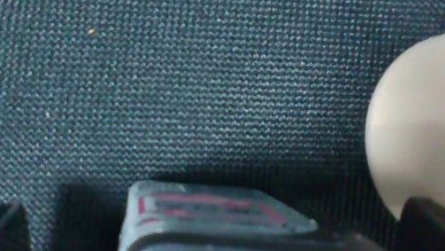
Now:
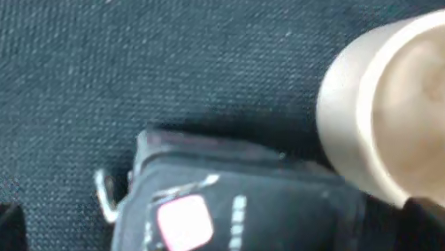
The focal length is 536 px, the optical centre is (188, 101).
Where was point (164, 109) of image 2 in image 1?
[161, 155]
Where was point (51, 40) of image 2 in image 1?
[24, 80]
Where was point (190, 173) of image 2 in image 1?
out of view
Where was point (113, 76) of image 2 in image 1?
[98, 120]
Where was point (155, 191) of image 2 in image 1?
out of view
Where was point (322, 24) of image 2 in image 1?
[340, 51]
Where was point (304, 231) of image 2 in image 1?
out of view
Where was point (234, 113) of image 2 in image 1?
[242, 159]
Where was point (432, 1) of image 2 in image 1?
out of view
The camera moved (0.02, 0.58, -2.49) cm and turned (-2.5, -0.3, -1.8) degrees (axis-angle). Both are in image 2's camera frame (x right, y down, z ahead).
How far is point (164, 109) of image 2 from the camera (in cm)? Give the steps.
Match in image 1: (161, 155)
Lens distortion: small
With the camera's turn undone = (161, 155) rotated by (2.5, 0.3, 1.8) degrees = (163, 131)
Disparity in y = 131 - 109 = 22 px
Pixels from centre = 131 - 101 = 30 px
Depth = (focal length * move down - pixels from centre * move ahead) / disparity = (536 * 0.58 - 30 * (-2.49)) / 22 = (310.88 - (-74.7)) / 22 = 385.58 / 22 = 17.5 cm
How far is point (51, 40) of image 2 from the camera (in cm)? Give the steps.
Match in image 1: (24, 80)
Lens distortion: small
With the camera's turn undone = (24, 80) rotated by (2.5, 0.3, 1.8) degrees = (28, 51)
Disparity in x = 28 - 51 = -23 px
Pixels from centre = 28 - 188 = -160 px
Depth = (focal length * move right - pixels from centre * move ahead) / disparity = (536 * 0.02 - (-160) * (-2.49)) / (-23) = (10.72 - 398.4) / (-23) = -387.68 / (-23) = 16.9 cm
